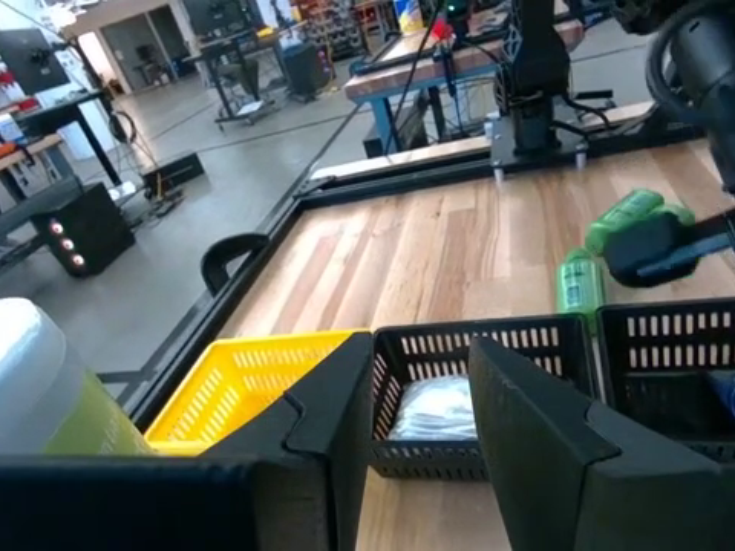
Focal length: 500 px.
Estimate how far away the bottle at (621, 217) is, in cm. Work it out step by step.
Physical size ≈ 8.9 cm
Edge pixels: (585, 247), (654, 191)
Apparent size = √((654 - 585)² + (247 - 191)²) = 89 px
Distance = focal length · physical size / apparent size = 500 · 8.9 / 89 = 50.0 cm
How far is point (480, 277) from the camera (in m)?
0.50
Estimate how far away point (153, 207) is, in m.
4.08
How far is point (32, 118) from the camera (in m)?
3.18
